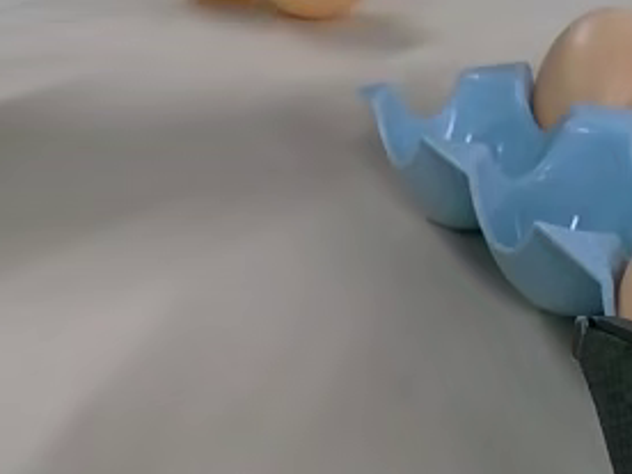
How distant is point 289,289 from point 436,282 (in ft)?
0.12

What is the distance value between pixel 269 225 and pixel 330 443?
3.41 inches

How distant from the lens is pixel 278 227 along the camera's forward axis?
25.6cm

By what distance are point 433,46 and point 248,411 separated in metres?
0.24

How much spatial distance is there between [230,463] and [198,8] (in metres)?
0.28

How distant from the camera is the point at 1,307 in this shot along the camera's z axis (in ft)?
0.71

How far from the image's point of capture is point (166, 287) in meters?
0.23

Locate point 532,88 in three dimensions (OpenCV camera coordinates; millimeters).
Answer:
(64, -44, 280)

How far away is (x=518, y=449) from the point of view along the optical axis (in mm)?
187

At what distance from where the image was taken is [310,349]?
0.21 m

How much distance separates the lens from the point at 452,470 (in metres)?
0.18

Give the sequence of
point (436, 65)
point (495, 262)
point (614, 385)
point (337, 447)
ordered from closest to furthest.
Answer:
1. point (614, 385)
2. point (337, 447)
3. point (495, 262)
4. point (436, 65)

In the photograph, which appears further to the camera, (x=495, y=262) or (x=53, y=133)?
(x=53, y=133)

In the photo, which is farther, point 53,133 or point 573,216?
point 53,133

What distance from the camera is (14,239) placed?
24.3 centimetres

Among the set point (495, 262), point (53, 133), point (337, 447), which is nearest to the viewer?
point (337, 447)

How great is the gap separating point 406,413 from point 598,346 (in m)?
0.10

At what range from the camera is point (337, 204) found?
0.27m

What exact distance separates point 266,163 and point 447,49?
5.45 inches

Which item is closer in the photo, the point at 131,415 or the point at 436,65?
the point at 131,415

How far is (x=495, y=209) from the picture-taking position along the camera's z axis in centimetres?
23.0

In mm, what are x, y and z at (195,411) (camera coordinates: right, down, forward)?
(-26, 37, 189)

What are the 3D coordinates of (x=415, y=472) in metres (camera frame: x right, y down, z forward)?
(0.019, 0.046, 0.179)
